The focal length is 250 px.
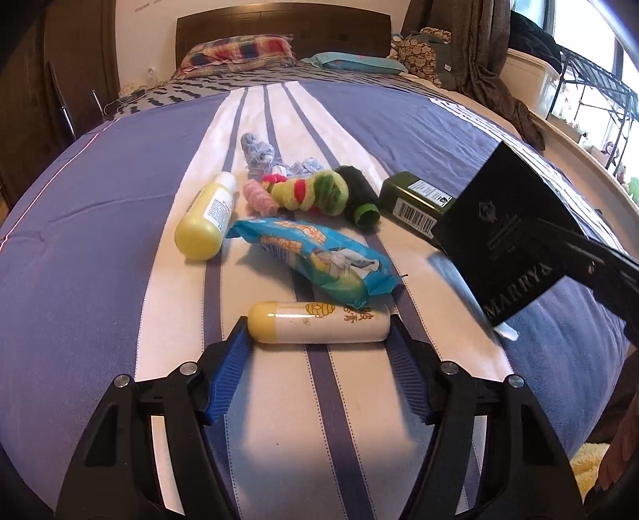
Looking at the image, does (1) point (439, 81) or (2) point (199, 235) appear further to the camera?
(1) point (439, 81)

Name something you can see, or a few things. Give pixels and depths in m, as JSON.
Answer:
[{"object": "yellow-capped tube", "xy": [318, 322], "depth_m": 0.106}]

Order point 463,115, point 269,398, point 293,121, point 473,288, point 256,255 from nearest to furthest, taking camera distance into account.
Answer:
point 269,398 → point 473,288 → point 256,255 → point 293,121 → point 463,115

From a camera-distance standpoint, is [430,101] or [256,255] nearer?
[256,255]

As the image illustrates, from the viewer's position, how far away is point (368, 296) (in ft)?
0.352

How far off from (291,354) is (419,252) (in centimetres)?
10.4

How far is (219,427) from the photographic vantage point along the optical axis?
0.082 m

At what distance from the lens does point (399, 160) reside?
24.7cm

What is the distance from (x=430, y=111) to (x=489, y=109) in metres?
0.759

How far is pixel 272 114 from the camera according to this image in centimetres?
35.5

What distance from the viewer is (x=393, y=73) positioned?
1111mm

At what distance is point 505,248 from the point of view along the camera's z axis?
0.312 feet

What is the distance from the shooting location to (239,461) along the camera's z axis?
0.072 m

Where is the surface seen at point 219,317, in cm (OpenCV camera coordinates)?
(-5.3, 3.1, 12.0)

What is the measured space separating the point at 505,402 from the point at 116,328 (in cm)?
18.9

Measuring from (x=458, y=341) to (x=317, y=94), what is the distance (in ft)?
1.817

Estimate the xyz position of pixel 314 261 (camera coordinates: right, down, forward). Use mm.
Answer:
(-3, 2, 113)

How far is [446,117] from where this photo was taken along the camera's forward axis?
19.42 inches
